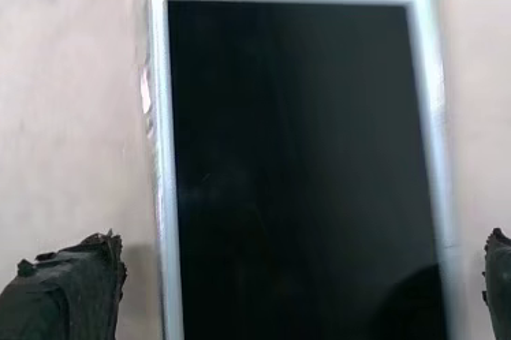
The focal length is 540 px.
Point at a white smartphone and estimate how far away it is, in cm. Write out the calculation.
Pixel: (344, 45)
Edge pixels: (158, 235), (452, 221)
Apparent span = √((452 − 158)² + (235 − 221)²) = 294 px
Physical span ≈ 6.1 cm
Distance = focal length × physical span / apparent span = 540 × 6.1 / 294 = 11.2 cm
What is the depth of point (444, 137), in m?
0.117
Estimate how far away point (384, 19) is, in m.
0.115
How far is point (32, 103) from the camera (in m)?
0.106
